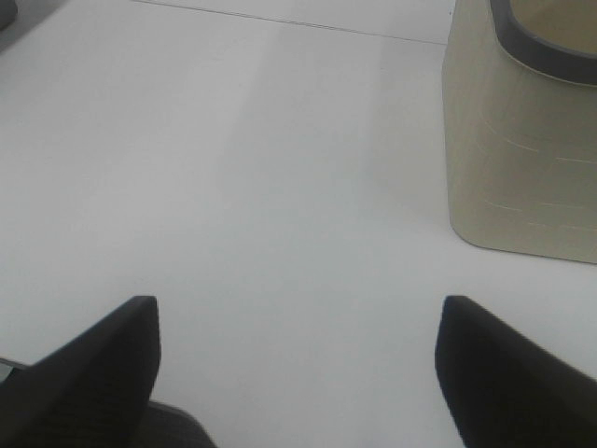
shallower of the point at [442, 13] and the point at [464, 343]	the point at [464, 343]
shallower of the point at [547, 390] and the point at [24, 266]	the point at [547, 390]
shallower of the point at [478, 429] and the point at [240, 245]	the point at [478, 429]
the point at [118, 65] range from camera	0.595 meters
